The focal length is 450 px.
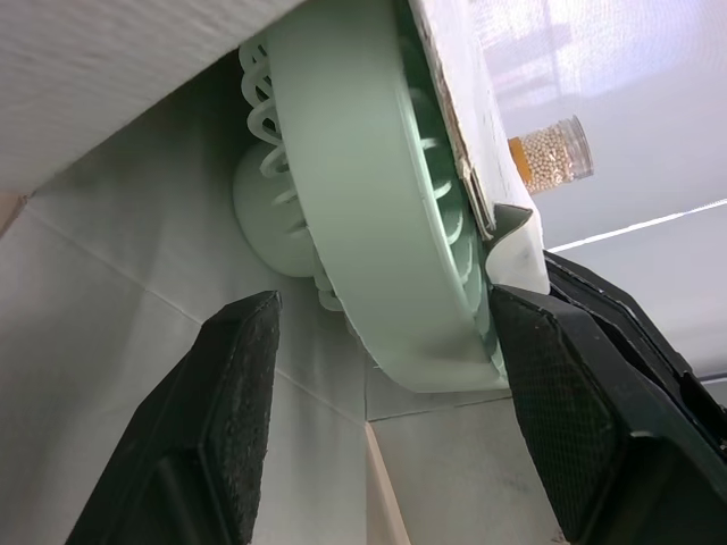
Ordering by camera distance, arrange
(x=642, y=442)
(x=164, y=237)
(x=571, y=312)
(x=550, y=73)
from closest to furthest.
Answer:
(x=642, y=442) < (x=571, y=312) < (x=164, y=237) < (x=550, y=73)

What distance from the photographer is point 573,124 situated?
384mm

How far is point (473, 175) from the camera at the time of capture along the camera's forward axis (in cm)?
8.1

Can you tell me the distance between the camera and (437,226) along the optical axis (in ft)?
0.251

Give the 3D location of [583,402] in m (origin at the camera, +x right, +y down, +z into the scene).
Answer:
(0.031, 0.018, 0.063)

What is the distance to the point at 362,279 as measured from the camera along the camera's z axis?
84mm

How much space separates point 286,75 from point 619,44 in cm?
84.8

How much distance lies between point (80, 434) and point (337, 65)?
0.249 feet

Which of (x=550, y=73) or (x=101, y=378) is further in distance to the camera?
(x=550, y=73)

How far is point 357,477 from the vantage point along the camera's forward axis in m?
0.167

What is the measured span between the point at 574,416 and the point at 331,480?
0.350 ft

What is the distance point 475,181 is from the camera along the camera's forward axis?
0.081m

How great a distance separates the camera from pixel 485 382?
4.12 inches

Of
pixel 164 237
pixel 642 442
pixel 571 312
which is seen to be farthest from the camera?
pixel 164 237

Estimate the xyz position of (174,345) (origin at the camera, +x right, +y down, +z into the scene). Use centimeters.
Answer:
(-4.4, 1.6, 10.1)

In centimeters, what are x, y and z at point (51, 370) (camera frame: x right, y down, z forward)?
(-5.4, 1.6, 7.5)

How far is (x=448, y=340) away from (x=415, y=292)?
0.050 ft

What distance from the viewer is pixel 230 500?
0.208ft

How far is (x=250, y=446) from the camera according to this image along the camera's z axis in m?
0.075

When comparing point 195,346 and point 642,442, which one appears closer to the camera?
point 642,442

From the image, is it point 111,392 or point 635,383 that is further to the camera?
point 111,392

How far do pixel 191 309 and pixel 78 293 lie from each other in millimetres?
29

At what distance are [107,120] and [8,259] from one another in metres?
0.030
